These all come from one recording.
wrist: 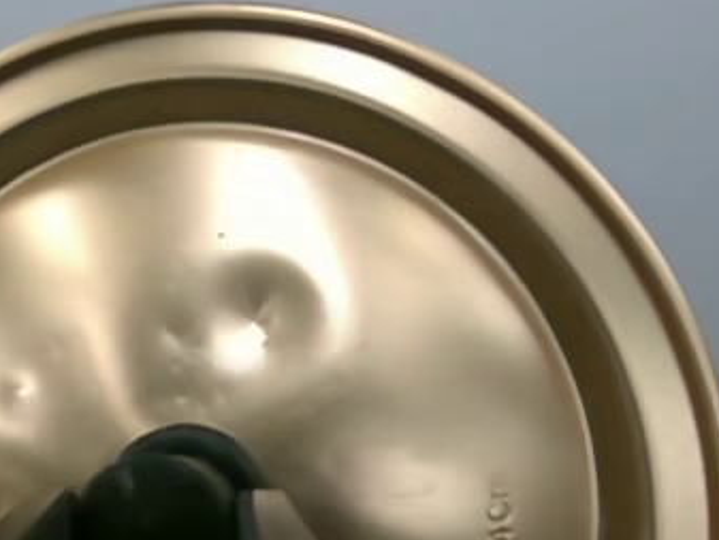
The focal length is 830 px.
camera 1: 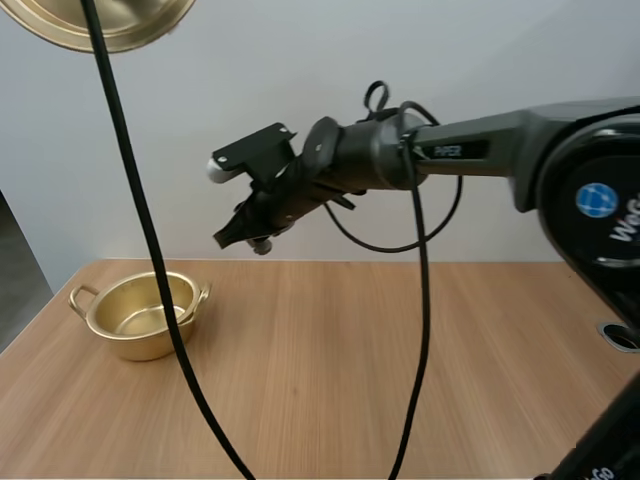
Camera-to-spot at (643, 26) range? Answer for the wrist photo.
18.6 inches
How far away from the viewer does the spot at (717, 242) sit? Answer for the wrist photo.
19.5 inches
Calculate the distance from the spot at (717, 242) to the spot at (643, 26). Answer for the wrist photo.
5.0 inches
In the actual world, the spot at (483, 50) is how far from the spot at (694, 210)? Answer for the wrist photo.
5.8 inches
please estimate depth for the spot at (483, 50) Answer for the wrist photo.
18.6 inches
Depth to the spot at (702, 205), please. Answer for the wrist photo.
19.3 inches
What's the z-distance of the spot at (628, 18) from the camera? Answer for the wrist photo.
18.5 inches
